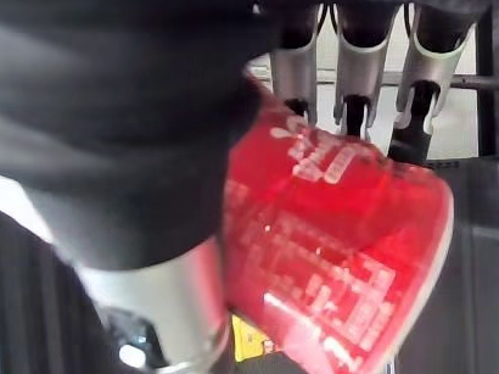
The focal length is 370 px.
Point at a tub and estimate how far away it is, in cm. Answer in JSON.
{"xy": [341, 244], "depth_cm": 8.8}
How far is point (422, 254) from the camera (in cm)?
8.5
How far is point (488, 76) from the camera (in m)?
0.866
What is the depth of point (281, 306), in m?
0.089
